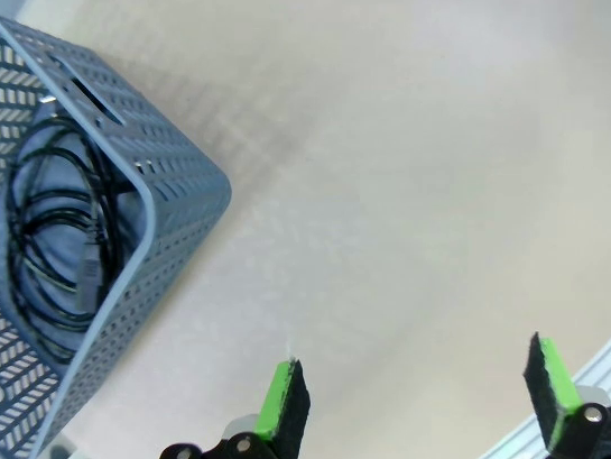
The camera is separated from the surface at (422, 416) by 299 millimeters.
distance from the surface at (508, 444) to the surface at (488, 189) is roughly 226 millimeters
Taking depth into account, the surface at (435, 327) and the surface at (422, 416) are 83 millimeters apart.
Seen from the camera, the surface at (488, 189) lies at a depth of 259 millimeters.
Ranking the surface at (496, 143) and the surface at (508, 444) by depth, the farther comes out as the surface at (508, 444).
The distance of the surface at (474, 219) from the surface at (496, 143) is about 55 millimeters.
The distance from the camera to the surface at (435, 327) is 283 millimeters.
